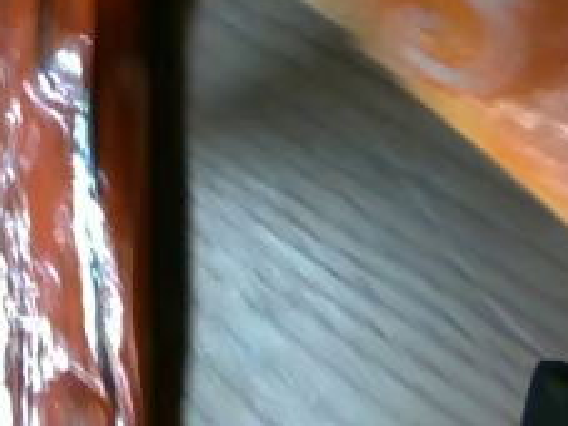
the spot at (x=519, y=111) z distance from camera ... 0.084 m
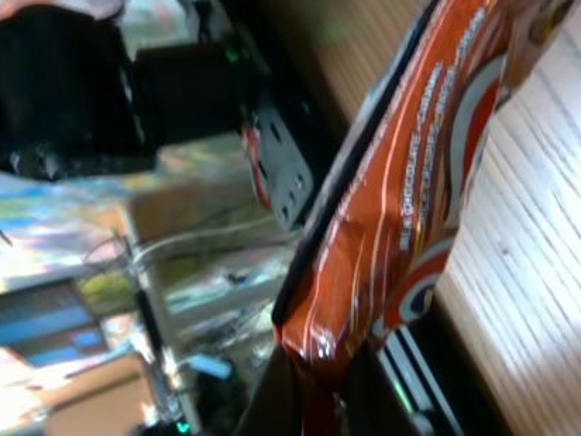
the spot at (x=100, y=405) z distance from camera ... 2.792 m
